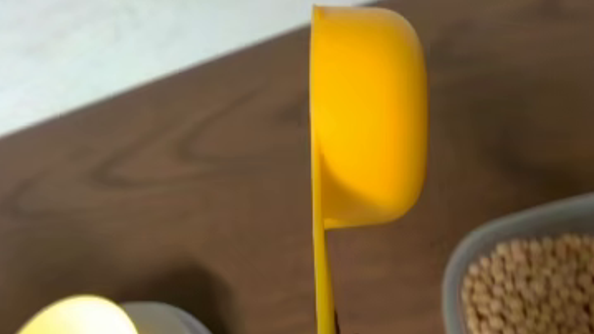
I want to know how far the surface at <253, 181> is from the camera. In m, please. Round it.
The depth is 0.45 metres.
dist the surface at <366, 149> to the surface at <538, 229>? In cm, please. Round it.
Roughly 20 centimetres.
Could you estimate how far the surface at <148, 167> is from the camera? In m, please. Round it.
It's 0.51 metres away.
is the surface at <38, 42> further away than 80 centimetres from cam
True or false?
false
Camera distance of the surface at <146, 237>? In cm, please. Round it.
About 46 centimetres.
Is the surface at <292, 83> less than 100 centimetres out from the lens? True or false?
true
